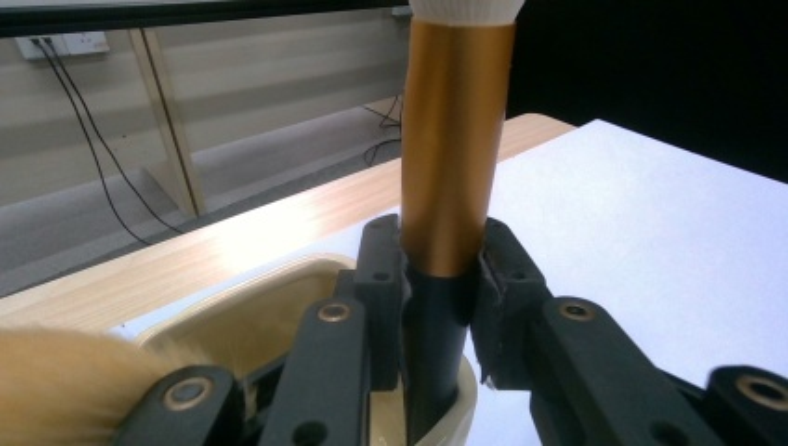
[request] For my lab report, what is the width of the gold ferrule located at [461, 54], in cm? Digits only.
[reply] 1.8
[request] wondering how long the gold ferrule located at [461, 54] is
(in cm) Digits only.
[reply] 4.8
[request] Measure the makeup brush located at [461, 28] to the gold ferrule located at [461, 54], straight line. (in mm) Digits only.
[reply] 4
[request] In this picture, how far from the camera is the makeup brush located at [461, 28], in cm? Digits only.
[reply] 6.7
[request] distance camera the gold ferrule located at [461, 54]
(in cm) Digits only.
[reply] 6.8
